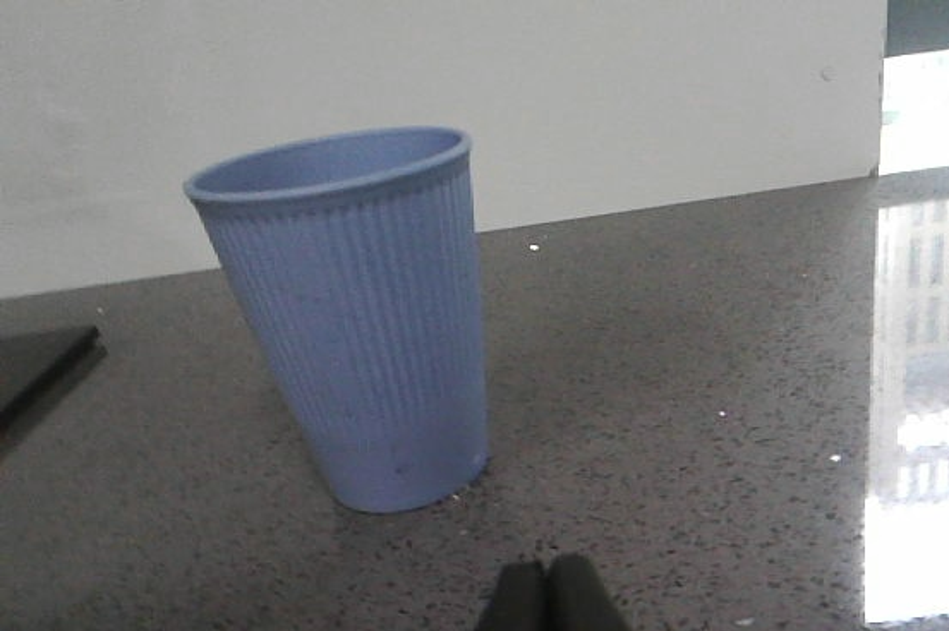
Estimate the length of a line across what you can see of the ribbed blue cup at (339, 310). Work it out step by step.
Physical size ~ 12.3 cm
Edges: (325, 138), (356, 508)
Apparent size = sqrt((356 - 325)**2 + (508 - 138)**2) = 371 px
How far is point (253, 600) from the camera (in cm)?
24.3
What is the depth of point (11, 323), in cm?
50.8
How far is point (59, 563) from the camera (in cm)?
27.4
